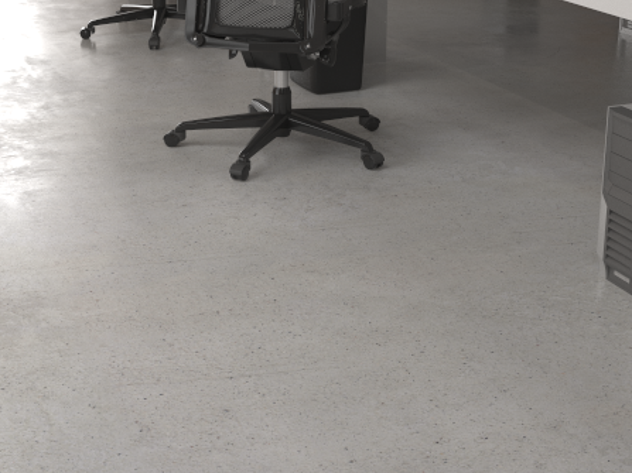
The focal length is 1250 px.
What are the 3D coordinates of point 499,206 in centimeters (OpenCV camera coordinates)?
(55, -9, 386)

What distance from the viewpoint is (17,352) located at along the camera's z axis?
2909 mm

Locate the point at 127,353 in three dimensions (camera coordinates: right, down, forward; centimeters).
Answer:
(-44, 27, 291)

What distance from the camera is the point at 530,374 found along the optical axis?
2854 millimetres

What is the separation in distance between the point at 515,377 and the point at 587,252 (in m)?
0.80

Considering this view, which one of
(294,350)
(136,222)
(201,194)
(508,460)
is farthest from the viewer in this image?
(201,194)

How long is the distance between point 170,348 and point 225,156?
58.1 inches

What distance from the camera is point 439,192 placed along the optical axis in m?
3.97

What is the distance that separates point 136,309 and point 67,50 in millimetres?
3000

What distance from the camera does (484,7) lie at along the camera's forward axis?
6.73 meters

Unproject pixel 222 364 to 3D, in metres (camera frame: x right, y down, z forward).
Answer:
(-0.21, 0.29, 2.87)

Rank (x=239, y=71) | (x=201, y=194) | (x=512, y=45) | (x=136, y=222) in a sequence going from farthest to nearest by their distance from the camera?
(x=512, y=45) → (x=239, y=71) → (x=201, y=194) → (x=136, y=222)

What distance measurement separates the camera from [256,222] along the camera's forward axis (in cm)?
372

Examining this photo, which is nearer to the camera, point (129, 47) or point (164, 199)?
point (164, 199)

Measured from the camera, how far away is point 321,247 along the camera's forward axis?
3.54m

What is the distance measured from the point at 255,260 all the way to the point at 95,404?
870mm

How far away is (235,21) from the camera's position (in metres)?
4.14

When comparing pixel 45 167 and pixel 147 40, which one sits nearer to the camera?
pixel 45 167

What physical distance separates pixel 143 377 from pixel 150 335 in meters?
0.21

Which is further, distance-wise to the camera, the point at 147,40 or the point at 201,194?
the point at 147,40

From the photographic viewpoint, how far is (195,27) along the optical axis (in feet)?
13.3

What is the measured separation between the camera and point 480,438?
8.52ft

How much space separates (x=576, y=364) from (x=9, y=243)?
161 cm
